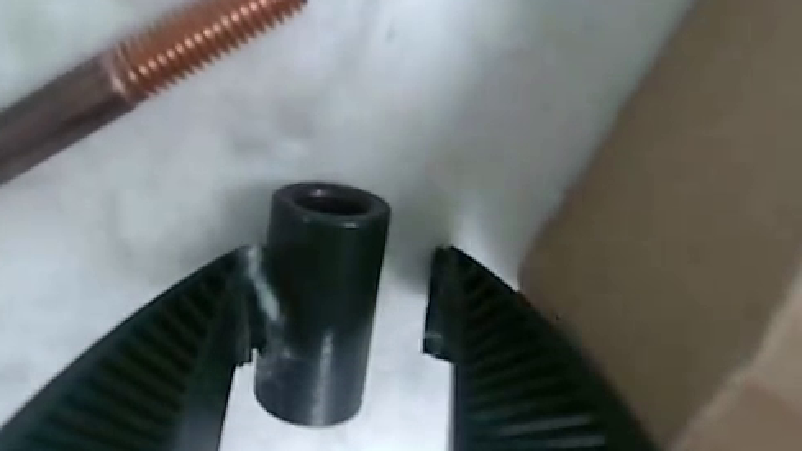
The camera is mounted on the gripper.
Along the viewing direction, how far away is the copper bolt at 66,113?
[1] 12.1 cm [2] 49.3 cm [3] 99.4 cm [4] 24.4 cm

1

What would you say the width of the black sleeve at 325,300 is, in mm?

17 mm.

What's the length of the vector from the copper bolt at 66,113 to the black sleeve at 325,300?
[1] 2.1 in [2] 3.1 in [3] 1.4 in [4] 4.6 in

1

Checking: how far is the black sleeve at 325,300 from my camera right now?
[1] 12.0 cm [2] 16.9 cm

1

